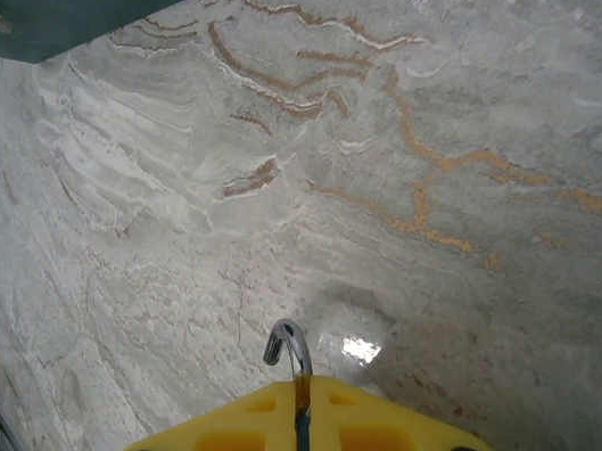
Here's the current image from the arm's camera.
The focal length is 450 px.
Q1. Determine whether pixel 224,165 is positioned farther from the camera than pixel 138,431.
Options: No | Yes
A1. No

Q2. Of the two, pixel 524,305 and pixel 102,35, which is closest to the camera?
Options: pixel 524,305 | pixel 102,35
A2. pixel 524,305

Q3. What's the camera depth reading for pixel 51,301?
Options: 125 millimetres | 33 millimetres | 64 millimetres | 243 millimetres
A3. 243 millimetres

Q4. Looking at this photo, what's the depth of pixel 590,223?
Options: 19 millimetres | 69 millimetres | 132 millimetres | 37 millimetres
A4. 69 millimetres

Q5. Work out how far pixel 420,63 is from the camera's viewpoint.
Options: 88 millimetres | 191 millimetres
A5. 88 millimetres

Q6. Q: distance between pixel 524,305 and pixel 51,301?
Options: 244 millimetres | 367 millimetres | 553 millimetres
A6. 244 millimetres

